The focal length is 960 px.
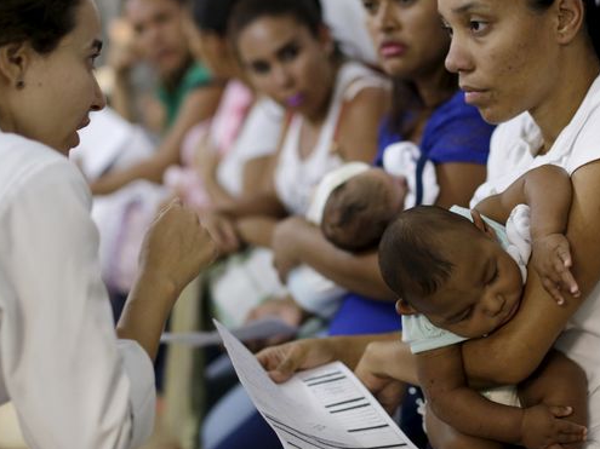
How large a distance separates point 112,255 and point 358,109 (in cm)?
152

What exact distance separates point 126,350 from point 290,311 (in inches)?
51.8

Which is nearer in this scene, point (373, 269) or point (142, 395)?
point (142, 395)

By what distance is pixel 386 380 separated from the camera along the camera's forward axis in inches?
69.5

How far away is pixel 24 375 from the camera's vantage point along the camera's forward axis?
1.25 meters

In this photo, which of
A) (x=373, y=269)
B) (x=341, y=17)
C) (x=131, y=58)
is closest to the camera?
(x=373, y=269)

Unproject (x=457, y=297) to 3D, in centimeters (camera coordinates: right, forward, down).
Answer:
(23, 142, 11)

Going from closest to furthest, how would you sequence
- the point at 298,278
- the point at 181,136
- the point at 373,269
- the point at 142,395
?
the point at 142,395 < the point at 373,269 < the point at 298,278 < the point at 181,136

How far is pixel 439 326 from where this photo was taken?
4.91ft

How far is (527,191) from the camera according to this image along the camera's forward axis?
146 cm

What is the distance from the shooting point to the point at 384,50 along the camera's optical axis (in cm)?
228

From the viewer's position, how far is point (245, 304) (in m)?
2.97

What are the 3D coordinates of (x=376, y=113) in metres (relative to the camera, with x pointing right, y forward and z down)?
(0.20, 2.57, -0.30)

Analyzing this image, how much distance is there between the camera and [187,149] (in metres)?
3.91

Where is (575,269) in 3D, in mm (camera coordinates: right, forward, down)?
(404, 1391, 66)

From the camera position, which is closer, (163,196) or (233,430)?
(233,430)

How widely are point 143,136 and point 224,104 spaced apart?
758 millimetres

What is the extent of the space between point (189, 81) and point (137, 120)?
1055mm

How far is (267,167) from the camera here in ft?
10.7

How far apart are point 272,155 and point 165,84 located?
1198mm

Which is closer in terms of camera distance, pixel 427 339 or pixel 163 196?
pixel 427 339

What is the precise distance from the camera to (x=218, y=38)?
3595mm

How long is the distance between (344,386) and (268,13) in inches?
55.3
